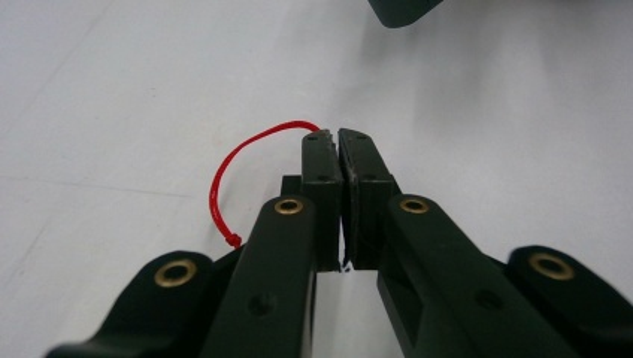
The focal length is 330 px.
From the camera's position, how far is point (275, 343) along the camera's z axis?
0.147ft

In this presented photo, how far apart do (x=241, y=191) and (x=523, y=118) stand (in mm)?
132

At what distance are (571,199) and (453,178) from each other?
4.3 cm

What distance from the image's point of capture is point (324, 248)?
8.7cm

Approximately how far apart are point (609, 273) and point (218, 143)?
6.55 inches

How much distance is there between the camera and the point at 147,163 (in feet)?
0.537

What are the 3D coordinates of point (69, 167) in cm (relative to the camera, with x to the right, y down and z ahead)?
(-13.1, -0.6, 17.0)

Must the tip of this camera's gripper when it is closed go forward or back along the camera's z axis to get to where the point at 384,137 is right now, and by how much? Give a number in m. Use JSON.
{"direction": "forward", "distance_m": 0.043}

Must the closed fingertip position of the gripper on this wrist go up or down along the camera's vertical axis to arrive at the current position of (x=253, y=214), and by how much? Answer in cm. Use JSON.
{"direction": "down", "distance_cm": 2.0}

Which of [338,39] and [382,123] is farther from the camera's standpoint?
[338,39]

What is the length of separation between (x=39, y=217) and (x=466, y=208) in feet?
0.642

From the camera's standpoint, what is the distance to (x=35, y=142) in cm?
18.3

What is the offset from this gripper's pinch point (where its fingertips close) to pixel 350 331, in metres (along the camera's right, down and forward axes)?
(0.007, 0.057, 0.004)

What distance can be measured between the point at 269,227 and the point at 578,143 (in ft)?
0.459

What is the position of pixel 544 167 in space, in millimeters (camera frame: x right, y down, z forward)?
(94, -5, 132)

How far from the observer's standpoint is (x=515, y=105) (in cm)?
15.0

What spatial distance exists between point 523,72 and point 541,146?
46mm

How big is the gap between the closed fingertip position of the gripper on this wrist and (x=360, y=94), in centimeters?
7.3

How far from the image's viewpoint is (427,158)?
142mm

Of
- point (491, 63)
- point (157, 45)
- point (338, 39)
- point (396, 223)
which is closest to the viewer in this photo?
point (396, 223)

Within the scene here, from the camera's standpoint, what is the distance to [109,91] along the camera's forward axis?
0.197m

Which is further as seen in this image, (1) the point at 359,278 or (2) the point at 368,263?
(1) the point at 359,278

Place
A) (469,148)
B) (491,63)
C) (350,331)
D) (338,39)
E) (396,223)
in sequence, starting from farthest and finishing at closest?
(338,39) → (491,63) → (469,148) → (350,331) → (396,223)

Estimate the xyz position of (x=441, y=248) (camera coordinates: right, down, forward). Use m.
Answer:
(0.025, 0.014, 0.064)

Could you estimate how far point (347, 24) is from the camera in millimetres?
198

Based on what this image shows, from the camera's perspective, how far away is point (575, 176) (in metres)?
0.128
